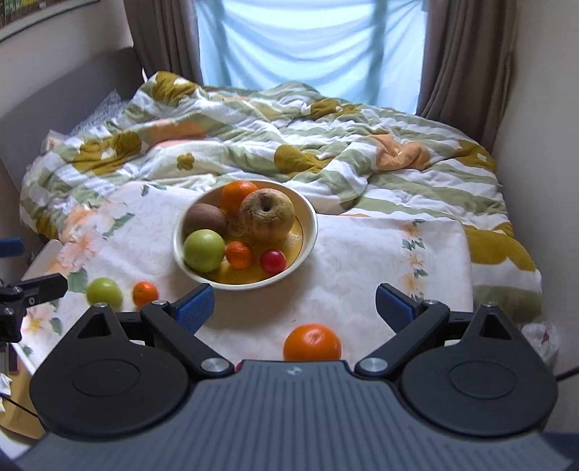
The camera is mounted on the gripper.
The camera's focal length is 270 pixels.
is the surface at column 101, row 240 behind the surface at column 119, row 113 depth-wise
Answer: Nope.
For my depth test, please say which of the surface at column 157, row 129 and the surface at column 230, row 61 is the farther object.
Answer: surface at column 230, row 61
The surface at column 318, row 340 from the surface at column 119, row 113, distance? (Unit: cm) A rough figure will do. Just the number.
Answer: 131
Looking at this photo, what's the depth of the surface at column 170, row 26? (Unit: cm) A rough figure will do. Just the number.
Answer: 111
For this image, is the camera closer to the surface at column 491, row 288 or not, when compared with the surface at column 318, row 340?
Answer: Nope.
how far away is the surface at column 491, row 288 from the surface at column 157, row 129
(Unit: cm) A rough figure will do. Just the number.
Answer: 115
